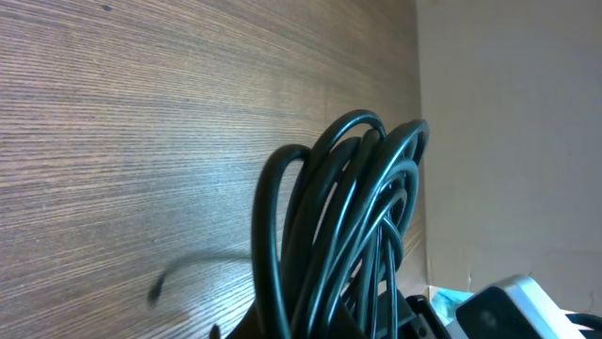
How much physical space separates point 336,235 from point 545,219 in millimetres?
796

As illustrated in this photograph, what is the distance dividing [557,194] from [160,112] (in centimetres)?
78.9

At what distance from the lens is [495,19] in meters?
0.692

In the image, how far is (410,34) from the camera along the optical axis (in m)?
0.739

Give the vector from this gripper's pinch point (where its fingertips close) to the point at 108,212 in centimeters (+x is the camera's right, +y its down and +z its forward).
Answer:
(-13.8, -0.4, 12.3)

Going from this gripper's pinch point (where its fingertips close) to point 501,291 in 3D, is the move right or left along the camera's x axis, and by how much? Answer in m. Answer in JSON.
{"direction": "right", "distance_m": 0.102}

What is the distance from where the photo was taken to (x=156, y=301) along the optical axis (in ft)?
0.801

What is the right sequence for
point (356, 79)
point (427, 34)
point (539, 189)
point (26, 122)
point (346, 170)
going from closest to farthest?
point (346, 170) → point (26, 122) → point (356, 79) → point (539, 189) → point (427, 34)

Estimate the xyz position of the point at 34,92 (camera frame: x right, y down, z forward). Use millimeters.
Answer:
(-164, -48, 186)

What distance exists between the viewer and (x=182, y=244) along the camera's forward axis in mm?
262

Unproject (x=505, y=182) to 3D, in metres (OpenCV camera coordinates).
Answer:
(0.478, 0.028, 0.709)

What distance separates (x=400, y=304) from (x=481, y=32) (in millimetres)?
751

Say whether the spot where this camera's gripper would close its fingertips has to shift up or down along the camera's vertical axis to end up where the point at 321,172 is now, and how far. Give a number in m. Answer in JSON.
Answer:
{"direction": "up", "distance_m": 0.033}

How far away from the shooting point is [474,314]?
0.551ft

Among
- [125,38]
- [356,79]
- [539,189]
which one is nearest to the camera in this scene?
[125,38]

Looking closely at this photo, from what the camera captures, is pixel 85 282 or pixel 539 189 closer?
pixel 85 282

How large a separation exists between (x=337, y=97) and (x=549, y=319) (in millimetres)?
378

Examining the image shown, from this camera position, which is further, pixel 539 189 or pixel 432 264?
pixel 432 264

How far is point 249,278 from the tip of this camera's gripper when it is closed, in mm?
249

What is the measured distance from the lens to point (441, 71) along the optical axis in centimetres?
76.7

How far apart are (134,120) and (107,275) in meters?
0.115

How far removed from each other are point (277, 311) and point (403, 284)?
713 mm

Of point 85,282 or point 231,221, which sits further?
point 231,221

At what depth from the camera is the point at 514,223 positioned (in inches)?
27.75

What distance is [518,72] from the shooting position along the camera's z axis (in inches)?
26.57

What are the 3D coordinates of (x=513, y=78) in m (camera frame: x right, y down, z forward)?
(0.477, -0.207, 0.681)

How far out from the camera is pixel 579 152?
2.056 ft
